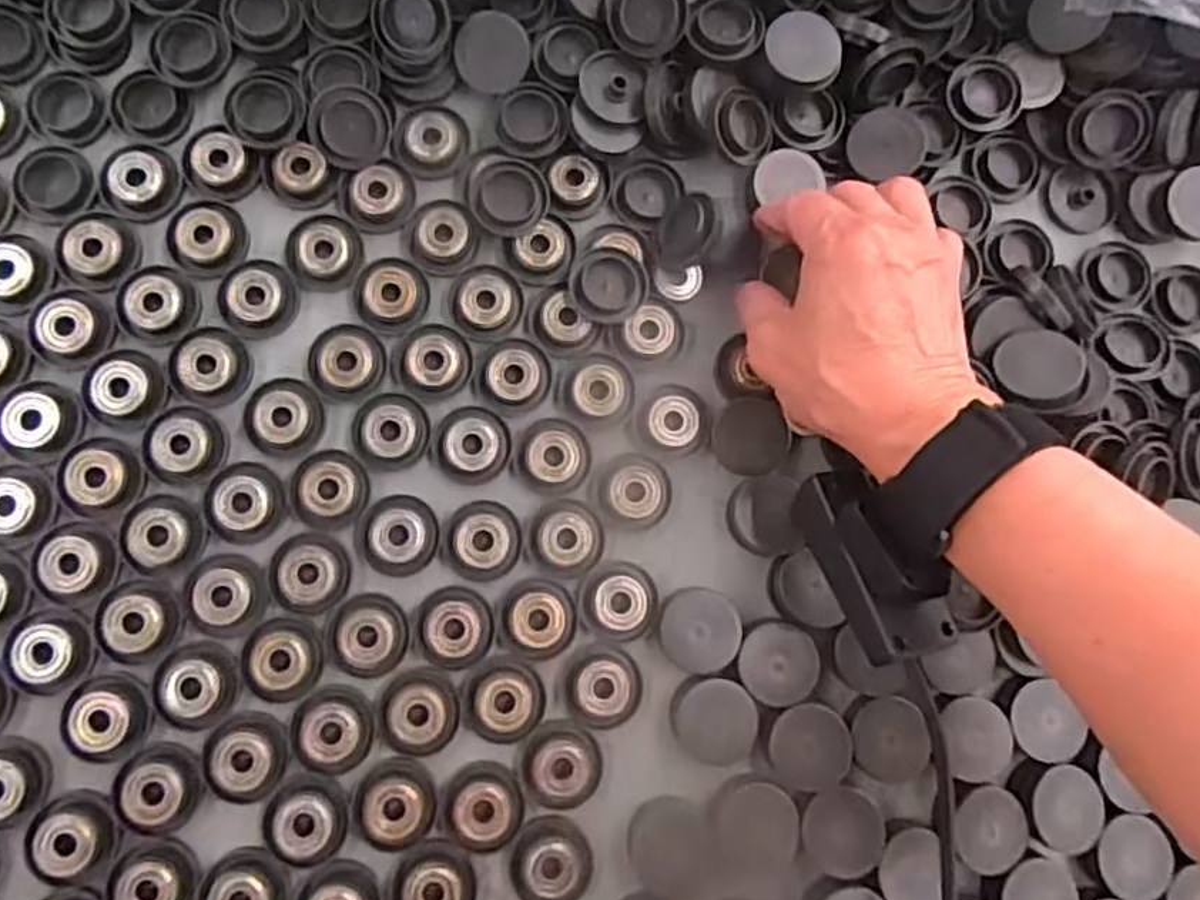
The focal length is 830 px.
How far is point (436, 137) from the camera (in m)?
0.361
